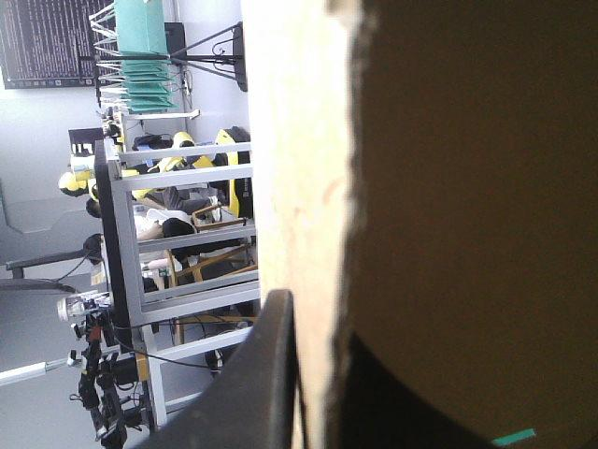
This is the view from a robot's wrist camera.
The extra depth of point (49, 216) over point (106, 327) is 3.15m.
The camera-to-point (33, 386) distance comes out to 3.10m.
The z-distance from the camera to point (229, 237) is 3.06m.
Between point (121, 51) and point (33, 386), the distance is 2.33m.
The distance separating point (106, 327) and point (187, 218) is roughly 1.78m.
